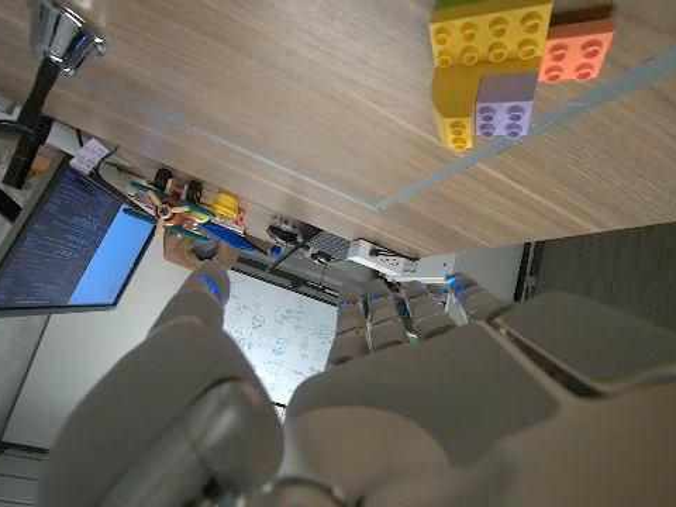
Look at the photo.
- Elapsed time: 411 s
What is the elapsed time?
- 411 s
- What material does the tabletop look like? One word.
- Wood
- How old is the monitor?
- Can't tell from the photo.
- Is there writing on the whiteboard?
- Yes, the whiteboard has writing on it.
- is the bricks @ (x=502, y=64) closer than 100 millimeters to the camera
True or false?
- false
